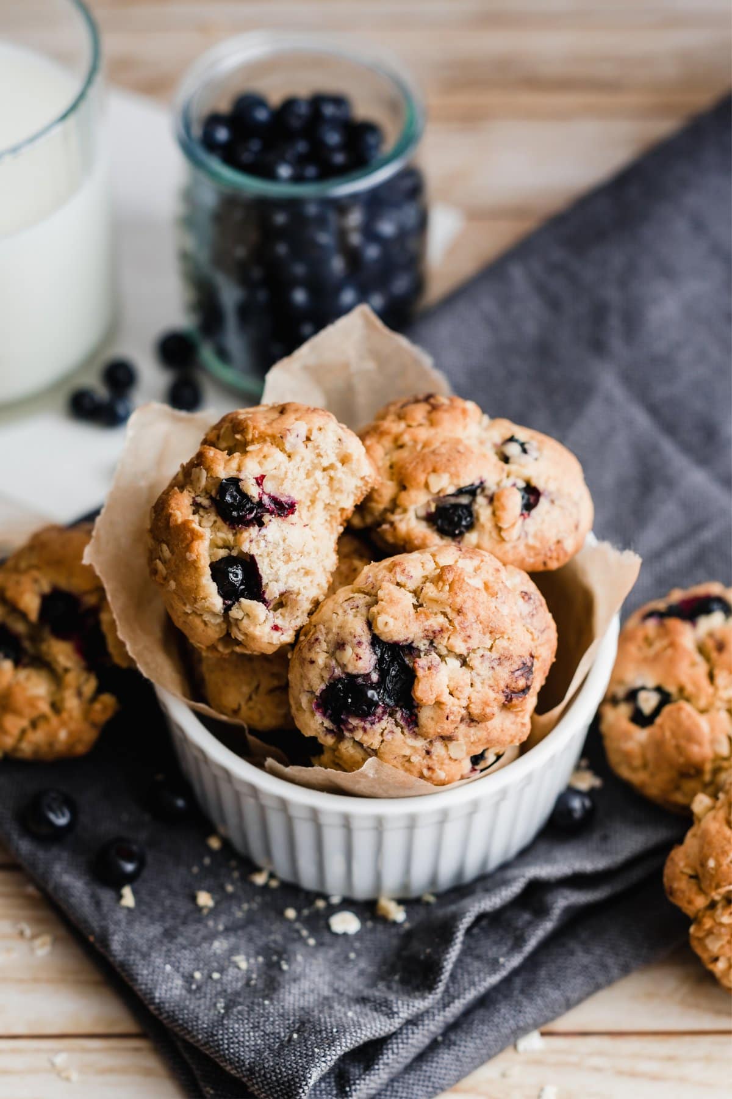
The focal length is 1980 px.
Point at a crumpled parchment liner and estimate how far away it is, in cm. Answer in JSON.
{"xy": [352, 394], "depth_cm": 51.7}
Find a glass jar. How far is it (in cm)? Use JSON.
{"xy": [302, 223], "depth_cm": 59.5}
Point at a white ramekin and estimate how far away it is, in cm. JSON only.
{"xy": [385, 824], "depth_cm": 46.9}
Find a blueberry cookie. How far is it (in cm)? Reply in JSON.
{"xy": [424, 663], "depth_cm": 44.3}
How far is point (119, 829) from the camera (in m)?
0.521
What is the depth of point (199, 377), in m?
0.657
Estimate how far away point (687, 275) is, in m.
0.647
